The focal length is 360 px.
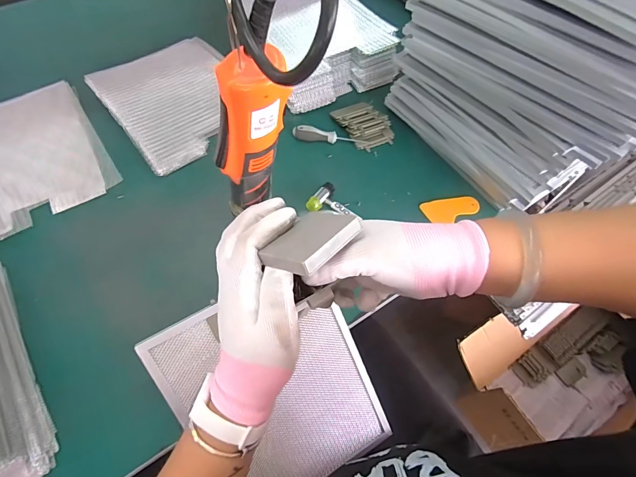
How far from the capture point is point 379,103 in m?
0.798

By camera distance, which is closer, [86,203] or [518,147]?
[518,147]

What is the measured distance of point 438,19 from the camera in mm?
512

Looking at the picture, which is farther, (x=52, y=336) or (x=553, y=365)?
(x=553, y=365)

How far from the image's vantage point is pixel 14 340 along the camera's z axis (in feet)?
1.723

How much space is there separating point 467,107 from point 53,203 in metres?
0.743

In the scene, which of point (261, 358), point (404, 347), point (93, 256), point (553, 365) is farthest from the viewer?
point (404, 347)

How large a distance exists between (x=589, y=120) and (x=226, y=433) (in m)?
0.537

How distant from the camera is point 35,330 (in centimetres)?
54.5

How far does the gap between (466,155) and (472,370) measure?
51.1 cm

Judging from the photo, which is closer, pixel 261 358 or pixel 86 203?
pixel 261 358

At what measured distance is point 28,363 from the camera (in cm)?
51.7

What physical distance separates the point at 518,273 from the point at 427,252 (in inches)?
2.58

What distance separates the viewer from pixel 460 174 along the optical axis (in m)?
0.693

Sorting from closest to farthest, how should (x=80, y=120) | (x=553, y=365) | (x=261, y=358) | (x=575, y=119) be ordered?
1. (x=261, y=358)
2. (x=575, y=119)
3. (x=80, y=120)
4. (x=553, y=365)

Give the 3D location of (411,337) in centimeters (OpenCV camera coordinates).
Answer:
(32.8, 34.9, 127.1)

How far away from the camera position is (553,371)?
97.1 cm

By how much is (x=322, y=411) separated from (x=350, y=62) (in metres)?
0.697

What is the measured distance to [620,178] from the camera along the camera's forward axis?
0.891 metres

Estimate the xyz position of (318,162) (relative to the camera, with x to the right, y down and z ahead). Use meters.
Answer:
(0.001, -0.149, 0.712)

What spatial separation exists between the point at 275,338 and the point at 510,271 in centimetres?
17.4

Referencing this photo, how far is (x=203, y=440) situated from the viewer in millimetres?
275

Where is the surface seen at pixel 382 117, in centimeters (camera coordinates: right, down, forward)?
(13.3, -24.9, 74.7)
